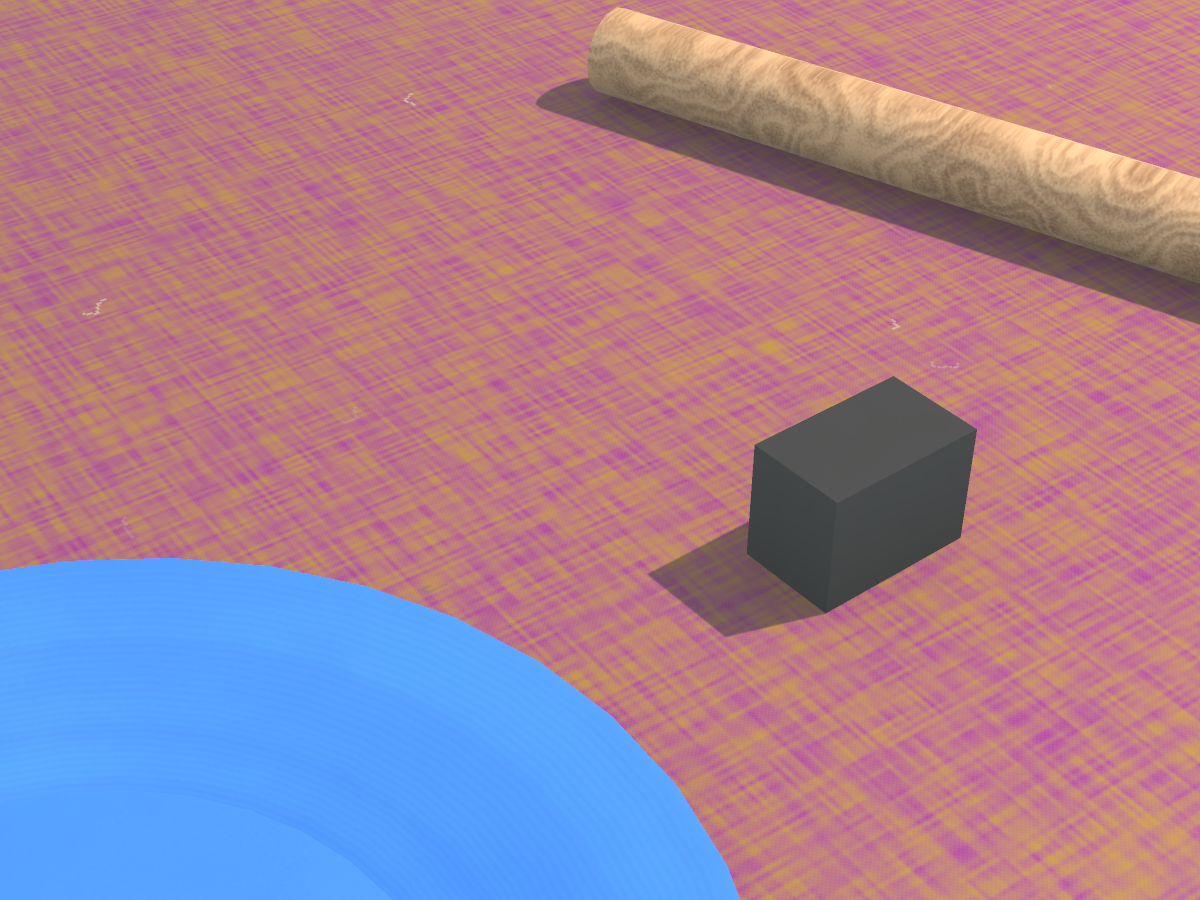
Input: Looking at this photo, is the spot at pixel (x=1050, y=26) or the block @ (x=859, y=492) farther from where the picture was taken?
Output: spot at pixel (x=1050, y=26)
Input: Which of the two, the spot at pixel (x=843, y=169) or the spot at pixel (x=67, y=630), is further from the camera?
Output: spot at pixel (x=843, y=169)
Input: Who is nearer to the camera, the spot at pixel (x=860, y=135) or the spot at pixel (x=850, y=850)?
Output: spot at pixel (x=850, y=850)
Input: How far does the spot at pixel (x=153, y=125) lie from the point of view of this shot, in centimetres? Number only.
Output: 58.1
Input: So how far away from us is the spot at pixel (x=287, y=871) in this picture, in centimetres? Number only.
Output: 35.7
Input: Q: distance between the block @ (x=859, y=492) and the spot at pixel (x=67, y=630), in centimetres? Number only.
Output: 15.5
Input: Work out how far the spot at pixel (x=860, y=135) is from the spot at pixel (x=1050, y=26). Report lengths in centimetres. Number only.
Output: 12.8
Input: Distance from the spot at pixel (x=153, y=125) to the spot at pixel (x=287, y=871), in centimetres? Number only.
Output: 28.7
